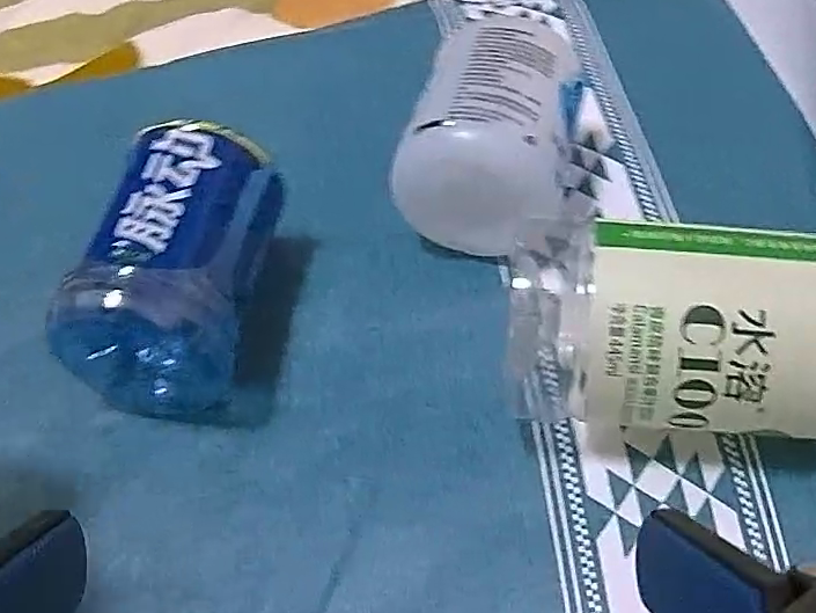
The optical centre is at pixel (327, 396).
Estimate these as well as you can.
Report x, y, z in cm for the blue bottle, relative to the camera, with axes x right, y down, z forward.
(-6.3, 0.2, 25.8)

